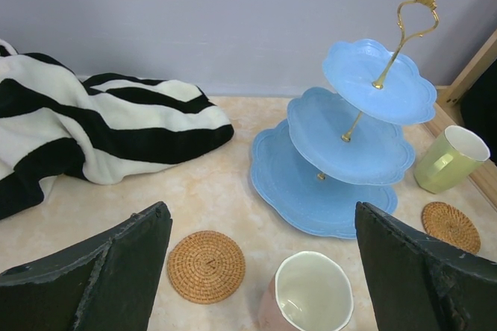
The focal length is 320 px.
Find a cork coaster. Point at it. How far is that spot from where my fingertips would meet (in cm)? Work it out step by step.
Where the fingertips would meet: pixel (261, 210), depth ≈ 14.9 cm
Cork coaster: pixel (207, 263), depth ≈ 41.8 cm
Ahead = object depth - fingertip depth = 41.8 - 14.9 = 26.9 cm
Right of the fingertips ≈ -7.1 cm
Down from the fingertips ≈ 10.4 cm
Distance = √(ahead² + right² + down²) = √(26.9² + (-7.1)² + 10.4²) = 29.7 cm
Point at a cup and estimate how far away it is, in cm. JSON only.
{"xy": [306, 309], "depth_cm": 39.6}
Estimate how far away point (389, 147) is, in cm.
49.9
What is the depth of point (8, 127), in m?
0.361
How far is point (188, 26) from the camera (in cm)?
56.8
